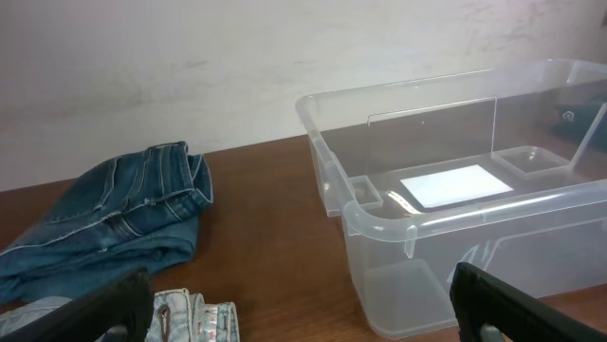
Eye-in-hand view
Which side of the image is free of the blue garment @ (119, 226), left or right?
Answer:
right
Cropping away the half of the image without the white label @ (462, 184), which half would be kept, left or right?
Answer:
right
